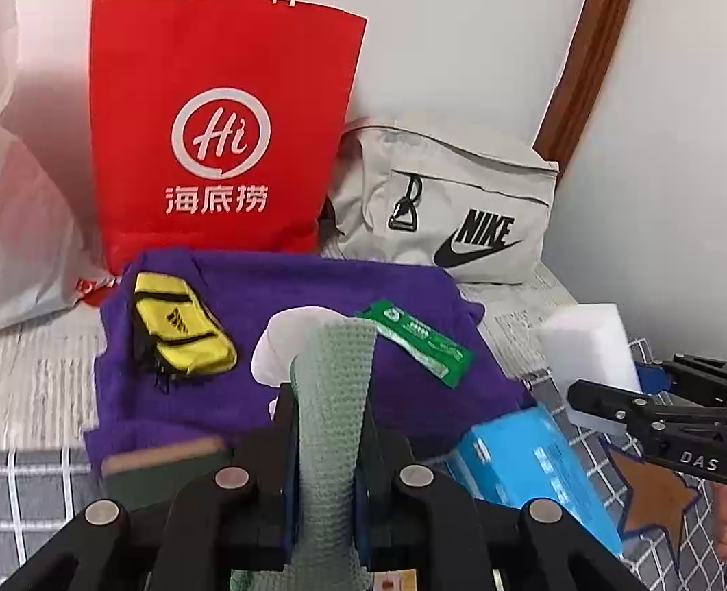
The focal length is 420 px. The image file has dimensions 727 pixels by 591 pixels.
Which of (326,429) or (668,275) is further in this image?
(668,275)

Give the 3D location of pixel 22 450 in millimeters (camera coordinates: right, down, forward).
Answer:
(-234, 111, 207)

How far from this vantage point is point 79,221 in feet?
1.110

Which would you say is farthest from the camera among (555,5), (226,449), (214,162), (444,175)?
(555,5)

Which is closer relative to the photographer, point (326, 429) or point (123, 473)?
point (326, 429)

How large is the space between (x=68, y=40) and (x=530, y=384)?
0.594m

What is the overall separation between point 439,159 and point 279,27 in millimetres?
237

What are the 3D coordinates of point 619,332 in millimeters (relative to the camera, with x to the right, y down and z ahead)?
(152, 22, 215)

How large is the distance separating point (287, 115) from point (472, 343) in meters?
0.281

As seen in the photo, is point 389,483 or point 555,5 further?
point 555,5

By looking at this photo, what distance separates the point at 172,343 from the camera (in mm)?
298

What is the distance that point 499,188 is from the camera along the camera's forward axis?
0.501 meters

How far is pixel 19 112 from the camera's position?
0.292 metres

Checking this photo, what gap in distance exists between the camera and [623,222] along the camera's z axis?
632mm

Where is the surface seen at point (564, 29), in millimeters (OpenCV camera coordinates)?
(363, -452, 562)

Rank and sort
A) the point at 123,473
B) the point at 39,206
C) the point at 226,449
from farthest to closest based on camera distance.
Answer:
the point at 39,206
the point at 226,449
the point at 123,473

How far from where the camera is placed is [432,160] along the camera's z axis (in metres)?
0.451

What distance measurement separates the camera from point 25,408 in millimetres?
243

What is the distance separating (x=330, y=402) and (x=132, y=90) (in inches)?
12.08

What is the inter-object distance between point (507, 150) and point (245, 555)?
551 mm

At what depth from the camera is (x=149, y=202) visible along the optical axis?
0.339m

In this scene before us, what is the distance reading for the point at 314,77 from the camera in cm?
32.0

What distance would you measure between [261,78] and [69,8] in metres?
0.224
